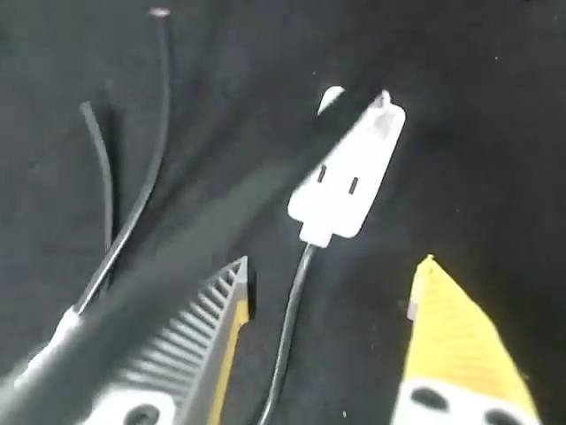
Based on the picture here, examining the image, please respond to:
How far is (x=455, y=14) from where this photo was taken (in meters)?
0.156

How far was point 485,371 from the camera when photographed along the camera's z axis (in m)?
0.077

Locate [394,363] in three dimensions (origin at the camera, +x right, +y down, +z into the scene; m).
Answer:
(0.050, 0.065, 0.167)

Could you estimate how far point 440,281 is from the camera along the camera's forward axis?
0.342 ft

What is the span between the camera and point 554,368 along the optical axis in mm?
161

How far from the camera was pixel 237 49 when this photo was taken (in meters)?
0.166

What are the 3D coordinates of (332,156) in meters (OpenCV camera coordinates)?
(0.024, -0.021, 0.164)

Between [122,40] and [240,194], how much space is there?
0.268ft

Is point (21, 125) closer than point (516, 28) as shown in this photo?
No

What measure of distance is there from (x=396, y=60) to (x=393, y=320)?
105 mm

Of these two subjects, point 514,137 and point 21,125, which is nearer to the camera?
point 514,137

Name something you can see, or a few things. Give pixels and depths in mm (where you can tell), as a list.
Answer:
- outlet socket [348,181]: 163 mm
- cord [287,346]

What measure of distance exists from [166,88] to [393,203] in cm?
10.6

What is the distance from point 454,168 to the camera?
0.160 metres

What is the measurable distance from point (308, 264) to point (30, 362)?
5.31 inches

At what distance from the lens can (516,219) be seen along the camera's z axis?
15.9 centimetres

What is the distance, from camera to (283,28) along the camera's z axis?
0.163m
